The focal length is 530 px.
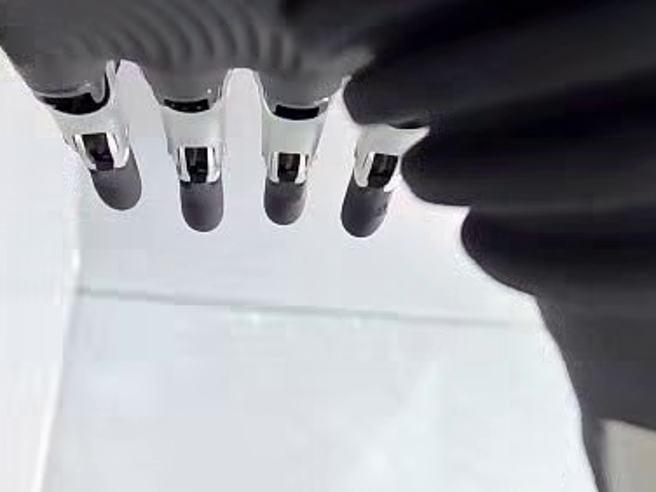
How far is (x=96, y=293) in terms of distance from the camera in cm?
74.2

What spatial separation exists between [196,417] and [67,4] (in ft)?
2.042

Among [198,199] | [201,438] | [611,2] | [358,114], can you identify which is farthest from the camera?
[201,438]

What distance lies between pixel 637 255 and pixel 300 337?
28.83 inches

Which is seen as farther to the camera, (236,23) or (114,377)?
(114,377)

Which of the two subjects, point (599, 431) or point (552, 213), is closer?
point (552, 213)

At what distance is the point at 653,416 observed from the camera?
8.8cm

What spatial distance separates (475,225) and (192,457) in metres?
0.600

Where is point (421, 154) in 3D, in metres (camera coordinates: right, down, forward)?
(0.013, -0.013, 0.077)

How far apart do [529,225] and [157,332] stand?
698 millimetres

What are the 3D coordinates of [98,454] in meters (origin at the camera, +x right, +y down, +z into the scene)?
(-0.260, 0.236, 0.565)

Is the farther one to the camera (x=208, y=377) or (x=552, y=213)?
(x=208, y=377)

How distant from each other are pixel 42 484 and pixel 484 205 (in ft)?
1.998

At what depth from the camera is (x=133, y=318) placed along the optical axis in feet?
2.339

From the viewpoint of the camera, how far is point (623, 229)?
6.7 cm

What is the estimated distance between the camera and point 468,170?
0.234 feet

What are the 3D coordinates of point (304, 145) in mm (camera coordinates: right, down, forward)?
(-7, -29, 156)

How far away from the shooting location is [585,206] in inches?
2.52

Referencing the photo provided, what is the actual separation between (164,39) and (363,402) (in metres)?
0.688

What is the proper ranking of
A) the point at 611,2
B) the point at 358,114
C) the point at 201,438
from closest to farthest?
the point at 611,2 < the point at 358,114 < the point at 201,438

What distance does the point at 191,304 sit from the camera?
771 millimetres

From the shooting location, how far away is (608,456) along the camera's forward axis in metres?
0.102

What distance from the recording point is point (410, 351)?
0.831 metres
